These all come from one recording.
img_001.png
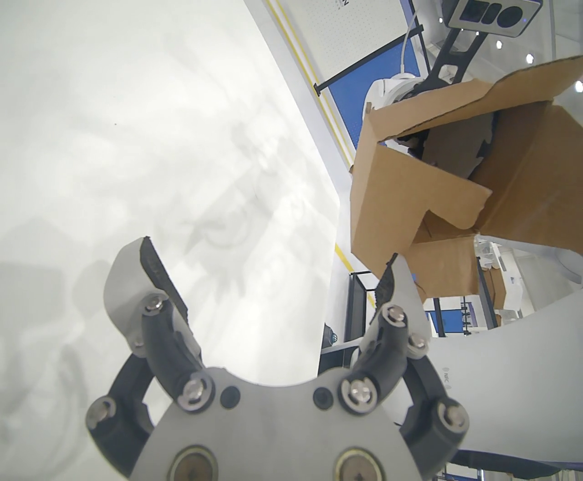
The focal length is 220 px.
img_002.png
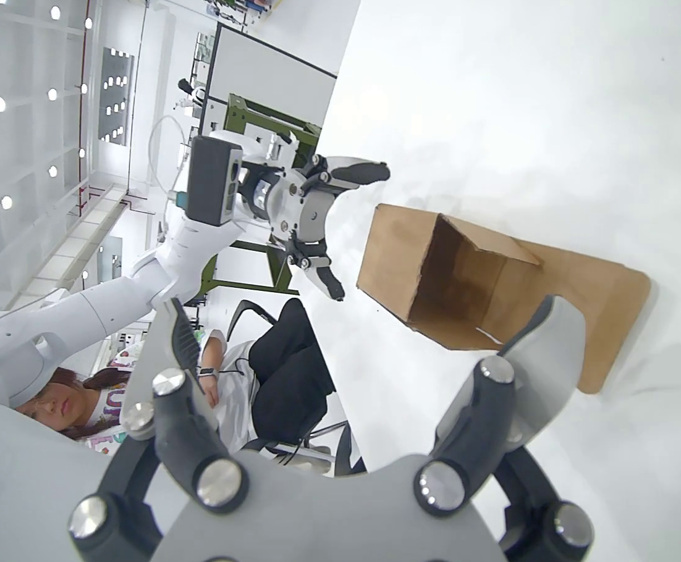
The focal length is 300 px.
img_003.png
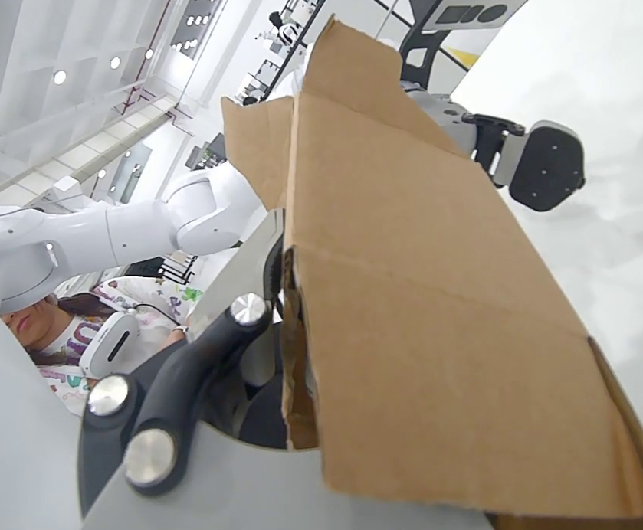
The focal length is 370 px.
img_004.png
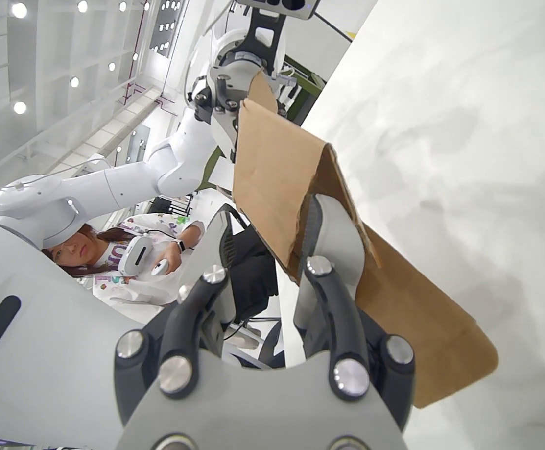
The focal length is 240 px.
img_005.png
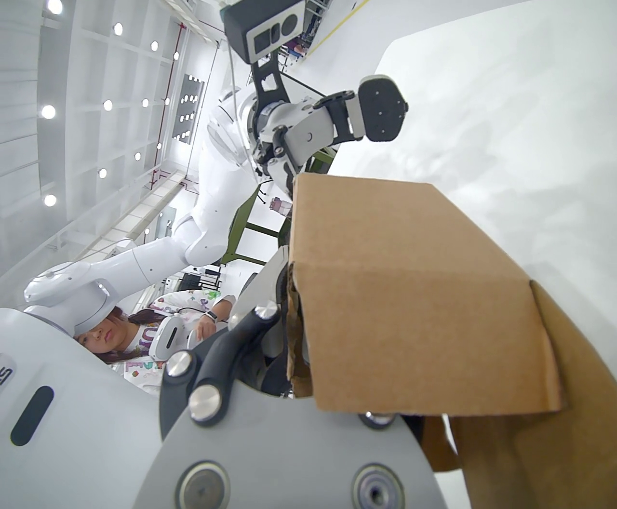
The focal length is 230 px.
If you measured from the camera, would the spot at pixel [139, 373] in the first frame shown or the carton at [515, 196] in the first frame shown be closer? The spot at pixel [139, 373] in the first frame shown is closer to the camera.
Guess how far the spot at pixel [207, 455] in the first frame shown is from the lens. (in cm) 4.5 centimetres or so.
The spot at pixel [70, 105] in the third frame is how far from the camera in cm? Close to 521.0 centimetres.
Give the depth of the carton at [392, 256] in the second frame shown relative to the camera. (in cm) The depth is 23.9 centimetres.
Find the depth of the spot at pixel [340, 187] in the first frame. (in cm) The camera is 271.6 centimetres from the spot at pixel [340, 187] in the first frame.
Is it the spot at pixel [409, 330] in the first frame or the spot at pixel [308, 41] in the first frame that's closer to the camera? The spot at pixel [409, 330] in the first frame, it seems.
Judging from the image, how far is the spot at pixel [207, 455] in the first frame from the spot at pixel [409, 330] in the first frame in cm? Estimated: 7.7 centimetres.
